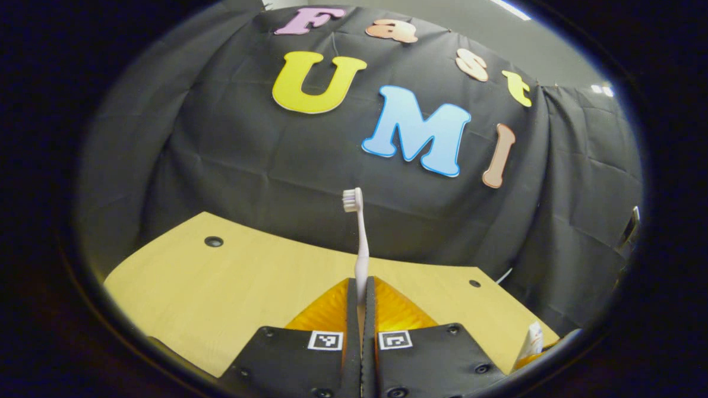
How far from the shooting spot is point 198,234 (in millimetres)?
439

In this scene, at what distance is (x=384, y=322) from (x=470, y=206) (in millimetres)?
795

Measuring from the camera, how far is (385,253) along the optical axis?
0.725m

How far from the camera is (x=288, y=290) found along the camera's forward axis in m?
0.383

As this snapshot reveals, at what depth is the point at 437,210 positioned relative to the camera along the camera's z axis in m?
0.706

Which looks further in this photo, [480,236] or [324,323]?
[480,236]

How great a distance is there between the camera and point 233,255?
429 mm

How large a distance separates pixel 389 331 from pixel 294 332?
0.041 m

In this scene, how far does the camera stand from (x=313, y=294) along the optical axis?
0.394m

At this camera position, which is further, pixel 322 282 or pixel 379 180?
pixel 379 180

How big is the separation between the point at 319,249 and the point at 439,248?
0.510m

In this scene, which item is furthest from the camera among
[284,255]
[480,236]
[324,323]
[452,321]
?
[480,236]

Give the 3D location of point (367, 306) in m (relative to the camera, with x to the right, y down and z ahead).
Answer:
(0.007, 0.069, 0.092)

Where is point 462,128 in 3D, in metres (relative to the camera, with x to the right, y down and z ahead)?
(0.441, -0.326, 0.629)

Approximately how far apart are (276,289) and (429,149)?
0.707 meters

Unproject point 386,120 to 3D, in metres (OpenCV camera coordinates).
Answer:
(0.114, -0.317, 0.614)

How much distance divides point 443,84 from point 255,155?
0.815 metres

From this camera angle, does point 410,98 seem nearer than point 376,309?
No

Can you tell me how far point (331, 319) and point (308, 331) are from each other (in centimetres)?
1.7

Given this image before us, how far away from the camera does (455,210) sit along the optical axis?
71.1 centimetres

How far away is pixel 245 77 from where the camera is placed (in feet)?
1.690

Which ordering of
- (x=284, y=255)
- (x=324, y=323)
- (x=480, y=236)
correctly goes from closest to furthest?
(x=324, y=323), (x=284, y=255), (x=480, y=236)

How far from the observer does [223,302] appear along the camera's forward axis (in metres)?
0.263
